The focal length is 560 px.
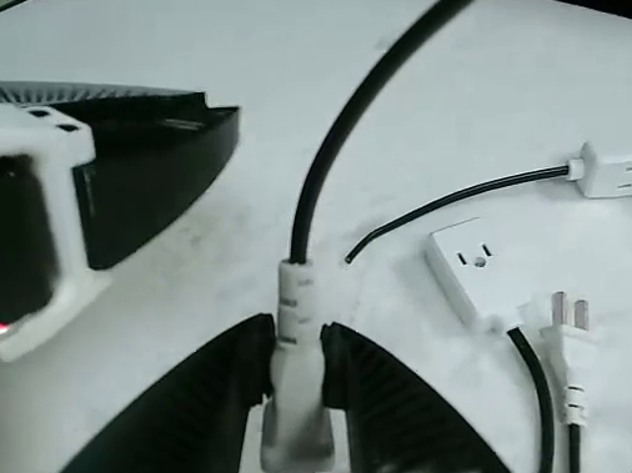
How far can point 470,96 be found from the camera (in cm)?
36.4

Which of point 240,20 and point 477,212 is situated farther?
point 240,20

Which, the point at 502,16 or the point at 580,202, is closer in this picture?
the point at 580,202

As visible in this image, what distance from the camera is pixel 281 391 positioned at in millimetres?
125

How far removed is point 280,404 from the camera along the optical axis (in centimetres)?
12.5

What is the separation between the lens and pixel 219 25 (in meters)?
0.47

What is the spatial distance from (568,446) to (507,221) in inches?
4.66

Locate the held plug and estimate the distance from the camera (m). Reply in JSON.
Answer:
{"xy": [295, 433], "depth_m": 0.126}

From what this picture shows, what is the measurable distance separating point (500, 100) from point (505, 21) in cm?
9.9

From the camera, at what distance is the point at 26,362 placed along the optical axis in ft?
0.89

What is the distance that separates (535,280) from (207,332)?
0.515ft

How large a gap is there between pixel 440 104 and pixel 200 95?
22.2 centimetres

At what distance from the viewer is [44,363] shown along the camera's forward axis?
0.881 feet

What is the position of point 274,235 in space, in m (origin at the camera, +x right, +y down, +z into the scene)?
(-0.023, -0.001, 0.304)

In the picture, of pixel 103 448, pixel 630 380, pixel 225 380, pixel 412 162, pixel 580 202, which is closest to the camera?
pixel 103 448

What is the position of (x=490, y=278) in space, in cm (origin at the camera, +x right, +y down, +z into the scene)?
(7.6, 1.9, 24.4)

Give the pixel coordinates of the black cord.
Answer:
[329, 165]

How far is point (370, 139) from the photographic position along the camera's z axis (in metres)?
0.35

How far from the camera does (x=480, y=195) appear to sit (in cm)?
30.5
